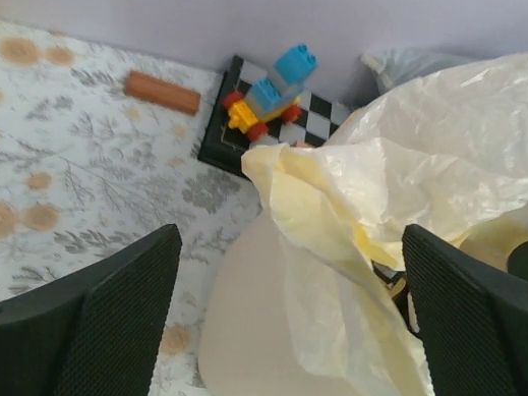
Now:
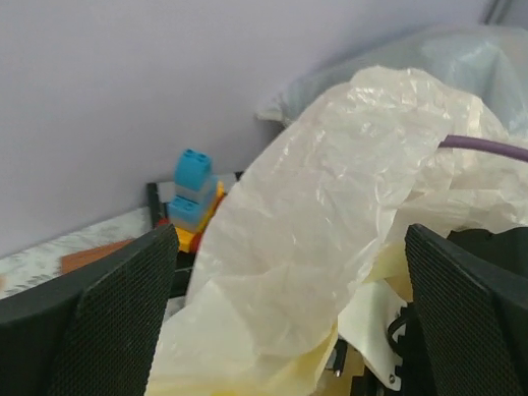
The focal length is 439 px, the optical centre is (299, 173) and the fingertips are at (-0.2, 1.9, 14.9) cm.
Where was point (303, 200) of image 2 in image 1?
[495, 115]
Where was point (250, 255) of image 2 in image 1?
[415, 137]
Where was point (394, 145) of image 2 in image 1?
out of view
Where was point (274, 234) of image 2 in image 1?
[453, 128]
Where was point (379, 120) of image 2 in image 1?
out of view
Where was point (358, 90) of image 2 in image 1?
out of view
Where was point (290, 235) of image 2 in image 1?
[468, 137]
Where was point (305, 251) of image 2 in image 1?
[475, 155]
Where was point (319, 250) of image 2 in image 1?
[489, 160]
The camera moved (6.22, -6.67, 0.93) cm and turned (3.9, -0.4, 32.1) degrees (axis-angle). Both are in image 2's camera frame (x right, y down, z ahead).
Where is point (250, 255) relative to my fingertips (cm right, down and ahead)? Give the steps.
Match in image 1: (415, 137)
Lens distortion: small
With the camera's turn undone = (415, 137) rotated by (-3.9, 0.4, -32.1) degrees = (389, 109)
Disparity in y = 109 − 255 = -146 px
Pixels from centre = 109 − 173 = -64 px
Depth = (focal length × move down − pixels from centre × move ahead) / disparity = (439 × (-6.67) − (-64) × 0.93) / (-146) = (-2928.13 − (-59.52)) / (-146) = -2868.61 / (-146) = 19.6 cm
Right of the camera = (x − centre x) × depth / focal length = (250 − 299) × 19.6 / 439 = -2.2 cm
Down from the camera = (y − centre y) × depth / focal length = (255 − 173) × 19.6 / 439 = 3.7 cm
From the fingertips = (right, down, depth) − fingertips = (-2.2, 3.7, 19.6) − (-0.2, 1.9, 14.9) = (-2.0, 1.8, 4.7) cm
Between the fingers? no
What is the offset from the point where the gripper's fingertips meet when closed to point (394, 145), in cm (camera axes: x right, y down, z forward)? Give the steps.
Match in image 1: out of view, so can't triangulate
Depth ≈ 20.7 cm
Right of the camera = (x − centre x) × depth / focal length = (394 − 299) × 20.7 / 439 = 4.5 cm
Down from the camera = (y − centre y) × depth / focal length = (145 − 173) × 20.7 / 439 = -1.3 cm
From the fingertips = (right, down, depth) − fingertips = (4.5, -1.3, 20.7) − (-0.2, 1.9, 14.9) = (4.7, -3.2, 5.8) cm
Between the fingers? no
